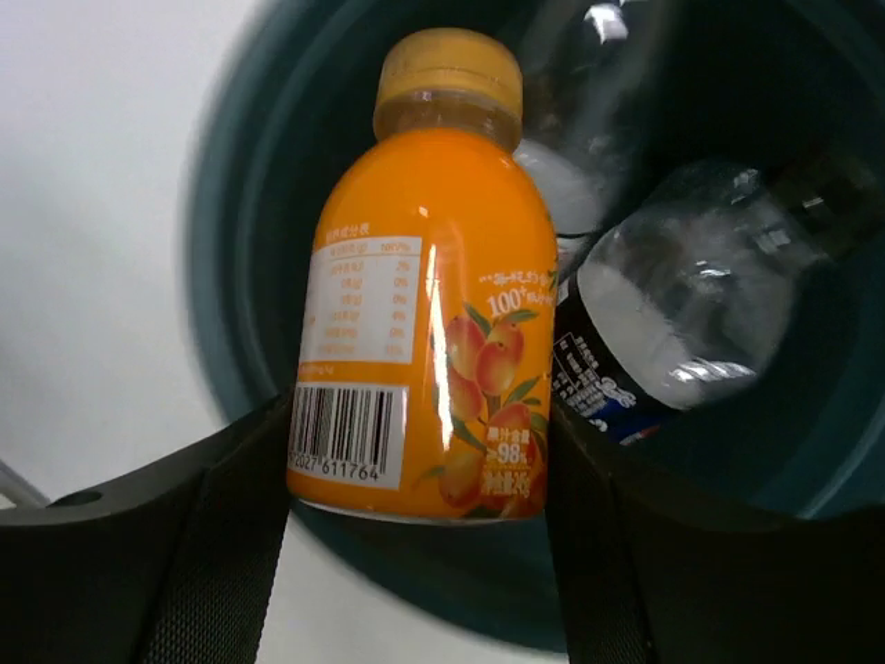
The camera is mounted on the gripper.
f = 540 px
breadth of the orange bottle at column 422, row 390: 0.06 meters
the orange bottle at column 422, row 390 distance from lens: 0.11 meters
